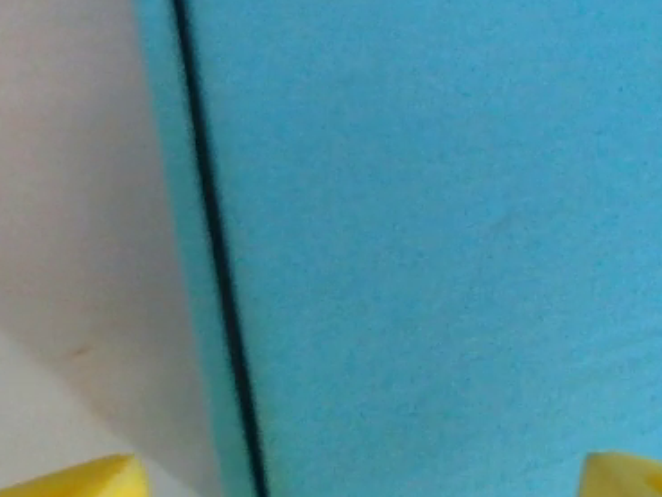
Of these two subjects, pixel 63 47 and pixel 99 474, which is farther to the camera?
pixel 63 47

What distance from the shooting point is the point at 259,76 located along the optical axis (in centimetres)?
11.6

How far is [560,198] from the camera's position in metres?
0.131

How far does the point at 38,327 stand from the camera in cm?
12.2

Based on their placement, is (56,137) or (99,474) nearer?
(99,474)

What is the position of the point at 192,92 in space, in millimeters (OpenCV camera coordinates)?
(-23, -26, 116)

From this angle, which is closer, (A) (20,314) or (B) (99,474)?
(B) (99,474)

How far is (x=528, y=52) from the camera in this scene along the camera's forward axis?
12.8cm

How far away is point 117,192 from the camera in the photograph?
122mm

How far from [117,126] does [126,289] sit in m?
0.028

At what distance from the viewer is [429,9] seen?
12.2 centimetres

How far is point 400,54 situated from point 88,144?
55 mm

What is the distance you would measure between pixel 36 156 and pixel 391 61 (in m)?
0.062

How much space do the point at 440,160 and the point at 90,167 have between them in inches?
2.38

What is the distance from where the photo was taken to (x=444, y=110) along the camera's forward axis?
124 millimetres

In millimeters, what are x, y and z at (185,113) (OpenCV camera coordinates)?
(-24, -22, 117)

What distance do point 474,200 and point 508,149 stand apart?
0.038 ft

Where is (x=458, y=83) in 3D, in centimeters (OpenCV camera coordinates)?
(2.3, -2.9, 12.4)

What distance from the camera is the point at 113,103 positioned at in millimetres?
120

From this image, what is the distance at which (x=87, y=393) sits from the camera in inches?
4.97
